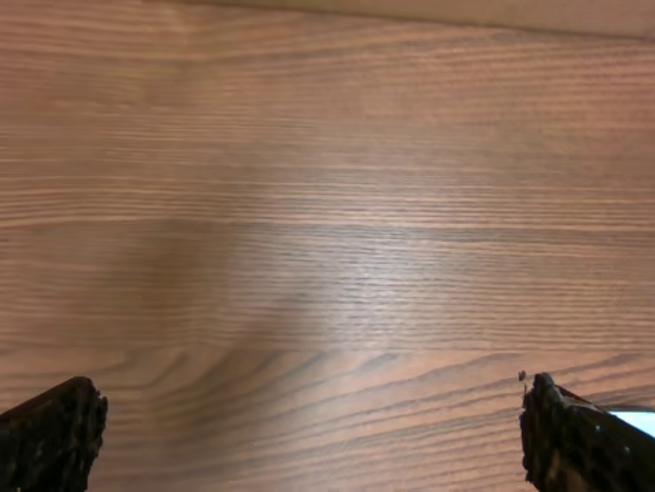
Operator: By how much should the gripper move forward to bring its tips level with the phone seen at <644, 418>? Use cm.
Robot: Approximately 16.5 cm.
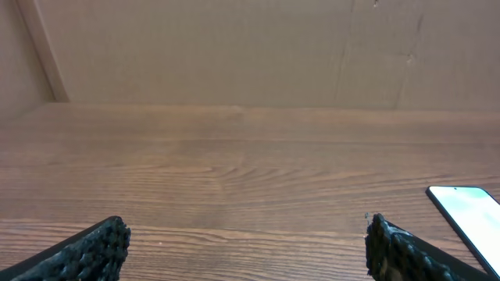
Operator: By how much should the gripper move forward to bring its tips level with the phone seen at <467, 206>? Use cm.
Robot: Approximately 18.3 cm.
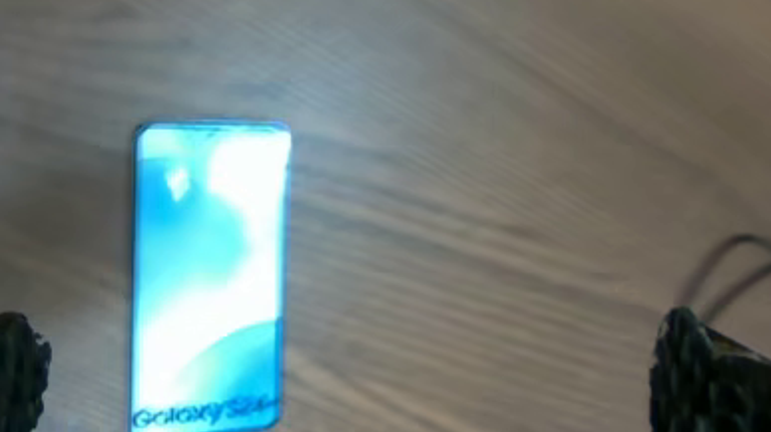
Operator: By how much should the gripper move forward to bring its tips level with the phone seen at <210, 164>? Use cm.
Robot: Approximately 21.4 cm.
